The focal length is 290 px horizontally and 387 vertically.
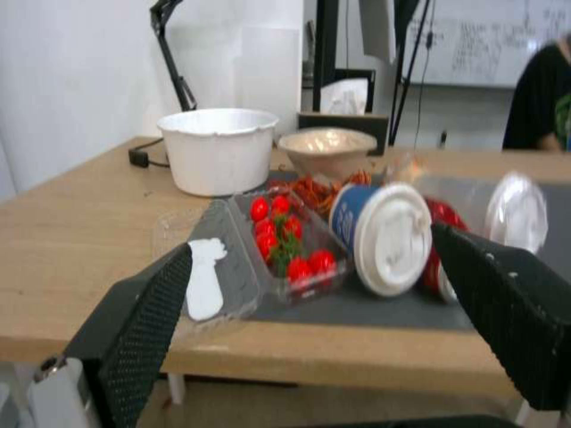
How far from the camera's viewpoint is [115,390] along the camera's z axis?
70mm

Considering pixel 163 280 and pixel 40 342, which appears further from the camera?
pixel 40 342

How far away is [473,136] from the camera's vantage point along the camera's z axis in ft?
9.498

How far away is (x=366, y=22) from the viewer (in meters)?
1.413

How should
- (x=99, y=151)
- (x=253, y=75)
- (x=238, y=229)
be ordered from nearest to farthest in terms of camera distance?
(x=238, y=229)
(x=253, y=75)
(x=99, y=151)

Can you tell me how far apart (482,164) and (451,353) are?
57.5 cm

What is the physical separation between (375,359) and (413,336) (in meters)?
0.046

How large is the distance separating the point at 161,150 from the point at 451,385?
70.4cm

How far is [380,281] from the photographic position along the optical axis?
0.287m

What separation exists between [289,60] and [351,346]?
621mm

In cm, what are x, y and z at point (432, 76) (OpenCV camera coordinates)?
(123.2, -91.0, 248.3)

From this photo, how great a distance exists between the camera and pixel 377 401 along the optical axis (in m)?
1.095

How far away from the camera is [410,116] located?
2848 mm

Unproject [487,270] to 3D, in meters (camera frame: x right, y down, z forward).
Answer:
(0.059, 0.011, 0.086)

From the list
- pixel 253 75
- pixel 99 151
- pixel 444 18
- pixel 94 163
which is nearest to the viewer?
pixel 94 163

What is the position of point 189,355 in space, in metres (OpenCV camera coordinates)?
(-0.084, 0.087, 0.247)

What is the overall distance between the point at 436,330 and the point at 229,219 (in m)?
0.256

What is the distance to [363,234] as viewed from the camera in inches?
11.12

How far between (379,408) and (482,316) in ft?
3.733

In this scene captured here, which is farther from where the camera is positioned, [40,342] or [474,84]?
[474,84]

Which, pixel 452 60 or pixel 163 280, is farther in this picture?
pixel 452 60

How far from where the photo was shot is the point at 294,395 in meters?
1.107

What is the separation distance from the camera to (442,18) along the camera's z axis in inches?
92.10
